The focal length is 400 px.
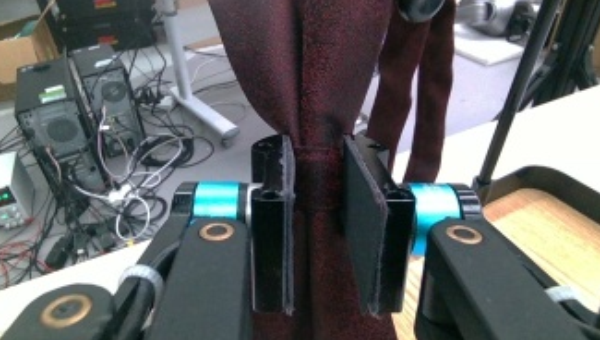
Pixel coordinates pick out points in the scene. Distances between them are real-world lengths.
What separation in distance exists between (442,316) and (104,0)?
258.8 centimetres

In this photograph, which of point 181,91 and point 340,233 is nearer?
point 340,233

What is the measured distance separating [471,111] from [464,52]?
0.545 meters

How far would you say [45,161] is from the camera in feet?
3.809

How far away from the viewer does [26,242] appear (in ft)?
3.913

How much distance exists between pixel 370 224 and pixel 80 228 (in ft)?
4.384

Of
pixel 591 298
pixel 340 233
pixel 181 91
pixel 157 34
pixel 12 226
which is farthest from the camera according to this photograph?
pixel 157 34

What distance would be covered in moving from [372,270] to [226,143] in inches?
60.33

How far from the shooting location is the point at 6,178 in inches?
46.69

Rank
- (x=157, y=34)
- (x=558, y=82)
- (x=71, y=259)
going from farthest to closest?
(x=157, y=34), (x=558, y=82), (x=71, y=259)

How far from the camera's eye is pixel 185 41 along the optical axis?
1630mm

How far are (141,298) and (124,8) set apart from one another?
2579mm

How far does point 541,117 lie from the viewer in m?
0.409

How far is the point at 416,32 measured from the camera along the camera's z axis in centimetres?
12.8

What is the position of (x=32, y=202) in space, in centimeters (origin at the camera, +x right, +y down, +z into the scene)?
(-90.6, 11.0, 130.4)

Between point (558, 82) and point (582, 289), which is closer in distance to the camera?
point (582, 289)

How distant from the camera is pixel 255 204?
0.253 feet

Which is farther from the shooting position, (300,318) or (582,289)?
(582,289)

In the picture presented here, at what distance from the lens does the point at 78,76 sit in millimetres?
1305

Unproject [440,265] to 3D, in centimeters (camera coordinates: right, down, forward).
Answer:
(2.3, 1.5, 6.7)

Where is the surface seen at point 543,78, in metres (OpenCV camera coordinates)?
(0.807, -0.305, 1.359)

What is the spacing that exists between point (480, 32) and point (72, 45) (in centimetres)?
236.6

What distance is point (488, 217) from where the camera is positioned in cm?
28.3
